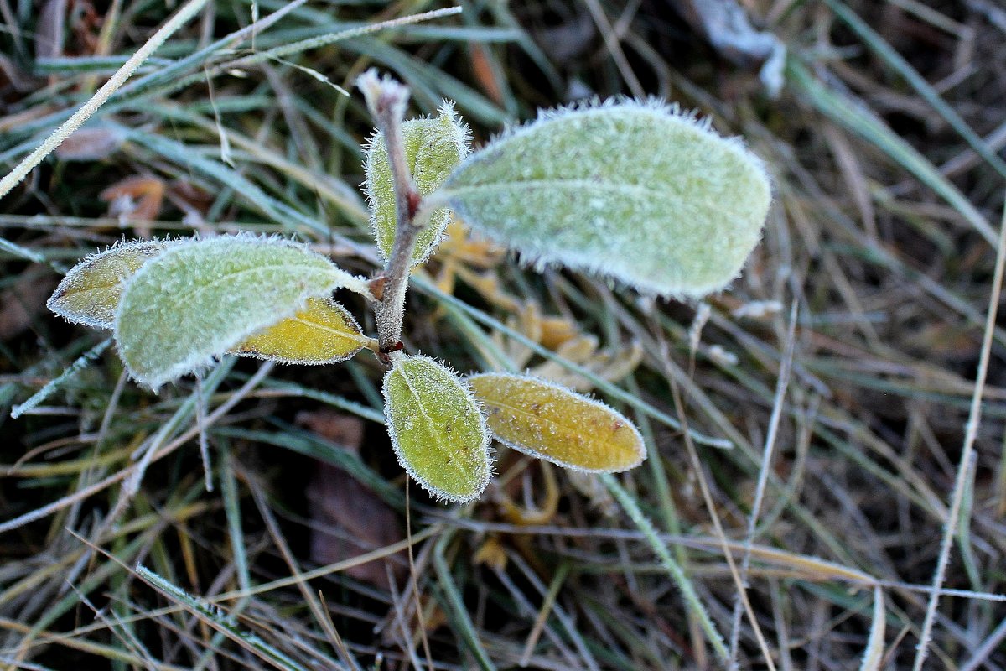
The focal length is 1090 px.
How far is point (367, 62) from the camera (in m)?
0.21
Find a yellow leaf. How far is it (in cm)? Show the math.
Position in the image: (557, 423)
Edges: (469, 382), (644, 458)
Size in pixels = sqrt((644 - 469)^2 + (458 - 382)^2) = 191 px
Physical size: about 2.4 cm
Distance from the camera = focal length * physical size / size in pixels = 1090 * 2.4 / 191 = 13.7 cm
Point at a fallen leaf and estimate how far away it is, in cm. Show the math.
Position in the image: (348, 506)
Edges: (318, 412), (374, 585)
Size in pixels = sqrt((374 - 318)^2 + (585 - 412)^2) = 182 px
Physical size: about 3.0 cm
Distance from the camera = focal length * physical size / size in pixels = 1090 * 3.0 / 182 = 18.0 cm
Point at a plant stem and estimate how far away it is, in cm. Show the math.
Position in the image: (404, 206)
Edges: (388, 77), (388, 361)
Size in pixels = 361 - 77 = 284 px
Physical size: about 3.0 cm
Distance from the camera = focal length * physical size / size in pixels = 1090 * 3.0 / 284 = 11.5 cm
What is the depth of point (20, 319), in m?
0.17
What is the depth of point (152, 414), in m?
0.17
